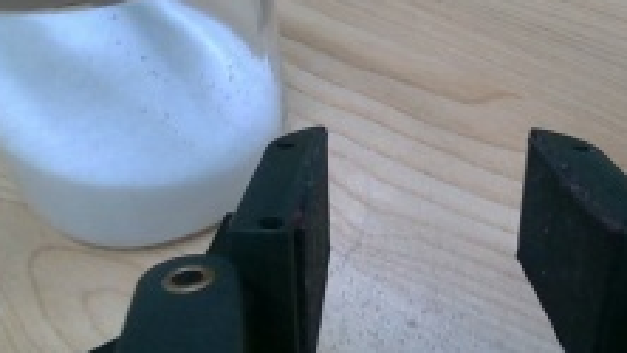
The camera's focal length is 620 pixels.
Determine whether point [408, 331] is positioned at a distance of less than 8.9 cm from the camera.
No
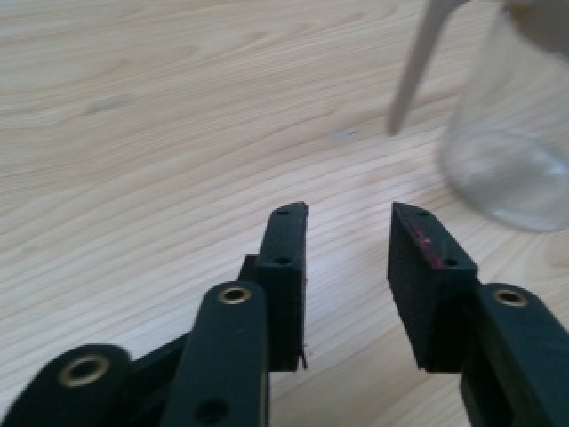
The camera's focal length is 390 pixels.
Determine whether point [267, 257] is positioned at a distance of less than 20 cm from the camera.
Yes
